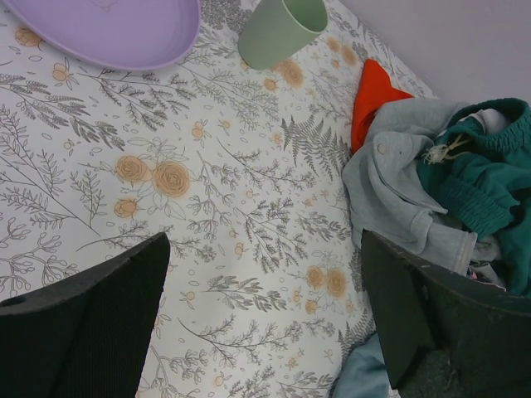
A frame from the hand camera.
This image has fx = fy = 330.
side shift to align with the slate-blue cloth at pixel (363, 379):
4.8 inches right
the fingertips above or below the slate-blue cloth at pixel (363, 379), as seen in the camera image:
Above
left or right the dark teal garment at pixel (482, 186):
Right
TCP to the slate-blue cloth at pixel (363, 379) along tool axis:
0.4 inches
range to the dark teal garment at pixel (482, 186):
16.6 inches
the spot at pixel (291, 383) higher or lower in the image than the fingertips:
Lower
